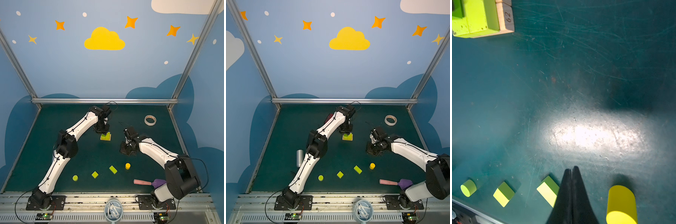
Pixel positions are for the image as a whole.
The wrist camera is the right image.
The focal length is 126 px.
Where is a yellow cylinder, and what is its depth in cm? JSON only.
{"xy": [621, 203], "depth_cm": 13.2}
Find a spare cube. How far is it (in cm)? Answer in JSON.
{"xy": [504, 193], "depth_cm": 22.7}
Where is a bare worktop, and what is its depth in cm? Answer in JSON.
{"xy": [601, 77], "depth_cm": 12.8}
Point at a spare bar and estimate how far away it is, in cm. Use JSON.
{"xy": [547, 191], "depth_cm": 18.3}
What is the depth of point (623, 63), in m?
0.12
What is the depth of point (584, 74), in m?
0.13
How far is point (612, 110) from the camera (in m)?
0.13
